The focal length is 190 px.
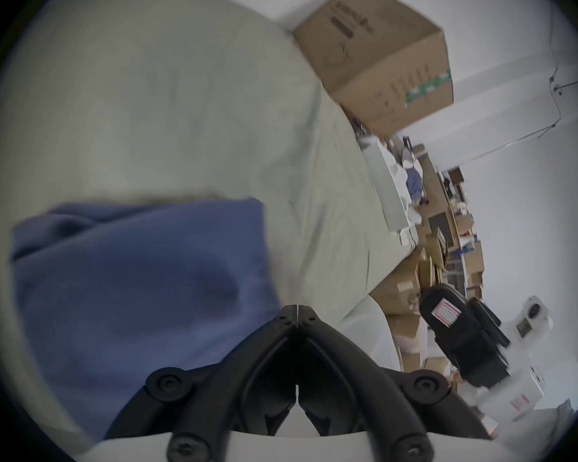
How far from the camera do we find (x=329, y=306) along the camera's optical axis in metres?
0.255

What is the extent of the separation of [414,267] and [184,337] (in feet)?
4.056

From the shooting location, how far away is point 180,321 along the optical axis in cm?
11.9

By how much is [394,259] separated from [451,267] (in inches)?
79.05

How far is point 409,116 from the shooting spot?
2.261 feet

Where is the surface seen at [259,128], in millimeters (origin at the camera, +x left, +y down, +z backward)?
(47, -155, -257)

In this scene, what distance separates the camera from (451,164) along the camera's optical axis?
184.5cm

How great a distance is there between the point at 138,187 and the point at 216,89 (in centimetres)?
19.7

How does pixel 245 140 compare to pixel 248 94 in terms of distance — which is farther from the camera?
pixel 248 94

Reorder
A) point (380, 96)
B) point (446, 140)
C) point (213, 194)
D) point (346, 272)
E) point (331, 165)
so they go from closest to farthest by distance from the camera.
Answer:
point (213, 194) < point (346, 272) < point (331, 165) < point (380, 96) < point (446, 140)

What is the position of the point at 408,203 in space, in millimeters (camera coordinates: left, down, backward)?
(-442, -102, -598)

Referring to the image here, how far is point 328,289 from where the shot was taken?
263mm

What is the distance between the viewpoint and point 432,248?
3.991 feet

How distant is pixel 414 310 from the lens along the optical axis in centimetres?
88.5

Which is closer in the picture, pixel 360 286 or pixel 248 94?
pixel 248 94

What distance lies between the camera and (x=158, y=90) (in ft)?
0.509

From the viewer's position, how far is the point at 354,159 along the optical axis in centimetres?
48.3

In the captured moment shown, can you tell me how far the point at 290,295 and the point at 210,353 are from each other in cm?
11.3

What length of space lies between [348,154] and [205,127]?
0.381 metres

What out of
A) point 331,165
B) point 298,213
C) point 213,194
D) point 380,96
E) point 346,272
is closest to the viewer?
point 213,194

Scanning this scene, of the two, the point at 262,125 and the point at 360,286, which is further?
the point at 360,286

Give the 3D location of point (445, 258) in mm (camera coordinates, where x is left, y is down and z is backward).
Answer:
(-1238, 233, -1151)

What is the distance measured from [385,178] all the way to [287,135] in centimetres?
35.6
